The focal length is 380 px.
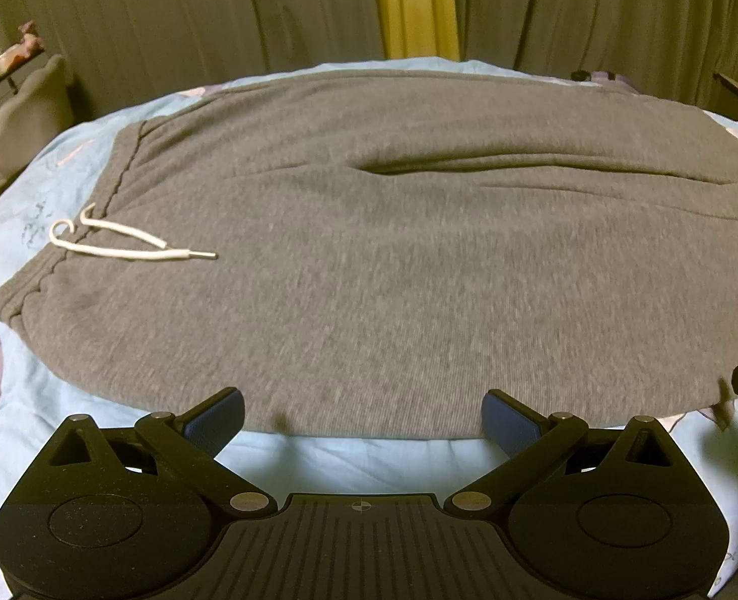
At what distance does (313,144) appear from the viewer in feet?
0.97

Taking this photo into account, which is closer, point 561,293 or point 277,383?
point 277,383

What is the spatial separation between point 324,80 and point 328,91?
0.03 metres

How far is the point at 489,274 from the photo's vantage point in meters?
0.23

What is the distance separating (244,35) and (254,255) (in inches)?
46.16

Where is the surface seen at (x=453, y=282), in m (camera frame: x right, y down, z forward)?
(0.052, -0.011, 0.229)

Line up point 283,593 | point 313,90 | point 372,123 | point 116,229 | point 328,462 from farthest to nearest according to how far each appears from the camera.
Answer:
point 313,90
point 372,123
point 116,229
point 328,462
point 283,593

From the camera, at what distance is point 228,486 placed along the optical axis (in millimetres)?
64

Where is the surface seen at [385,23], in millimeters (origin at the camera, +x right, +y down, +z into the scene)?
(52, -823, 906)

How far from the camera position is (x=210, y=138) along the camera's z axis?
351 millimetres

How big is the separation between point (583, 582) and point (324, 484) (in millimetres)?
148

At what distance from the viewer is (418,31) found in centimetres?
89.4

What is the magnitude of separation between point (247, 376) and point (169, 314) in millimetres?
76

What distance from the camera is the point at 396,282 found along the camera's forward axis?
23.1 cm

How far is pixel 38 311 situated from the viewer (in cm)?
22.0

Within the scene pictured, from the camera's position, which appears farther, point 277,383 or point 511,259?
point 511,259

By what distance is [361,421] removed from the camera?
0.586 ft

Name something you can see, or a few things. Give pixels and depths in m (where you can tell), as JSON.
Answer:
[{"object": "light blue bed sheet", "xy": [359, 457], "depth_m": 0.174}, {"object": "white drawstring", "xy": [129, 253], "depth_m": 0.251}, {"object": "grey chair", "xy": [31, 115]}]
